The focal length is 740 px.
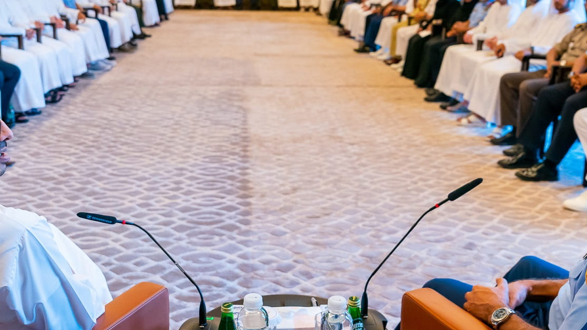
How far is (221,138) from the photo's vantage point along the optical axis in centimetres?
561

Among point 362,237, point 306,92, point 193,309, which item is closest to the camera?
point 193,309

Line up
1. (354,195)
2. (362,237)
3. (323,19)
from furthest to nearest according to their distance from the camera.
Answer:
(323,19), (354,195), (362,237)

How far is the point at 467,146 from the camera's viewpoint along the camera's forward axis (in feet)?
18.2

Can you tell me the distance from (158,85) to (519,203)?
4.73 metres

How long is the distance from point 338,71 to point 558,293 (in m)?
7.58

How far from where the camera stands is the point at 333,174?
15.5ft

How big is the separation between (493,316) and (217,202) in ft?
8.55

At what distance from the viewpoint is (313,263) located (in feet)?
10.8

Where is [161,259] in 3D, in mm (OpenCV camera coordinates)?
(-593, 425, 3303)

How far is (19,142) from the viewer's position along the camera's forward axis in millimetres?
5360

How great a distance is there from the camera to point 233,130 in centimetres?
591

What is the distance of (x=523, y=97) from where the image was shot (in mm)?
5277

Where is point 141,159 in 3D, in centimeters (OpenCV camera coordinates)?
(-103, -4, 497)

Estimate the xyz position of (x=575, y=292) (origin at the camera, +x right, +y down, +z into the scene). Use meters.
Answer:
(0.61, 0.28, 1.60)

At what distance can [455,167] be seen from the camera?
4.93 m

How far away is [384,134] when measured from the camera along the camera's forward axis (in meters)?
5.87

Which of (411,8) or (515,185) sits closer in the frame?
(515,185)

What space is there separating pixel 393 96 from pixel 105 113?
289 cm

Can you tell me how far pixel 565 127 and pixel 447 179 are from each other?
810mm

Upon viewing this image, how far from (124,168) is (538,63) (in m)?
3.43

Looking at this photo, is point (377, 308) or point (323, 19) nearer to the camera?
point (377, 308)

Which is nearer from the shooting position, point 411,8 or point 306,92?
point 306,92
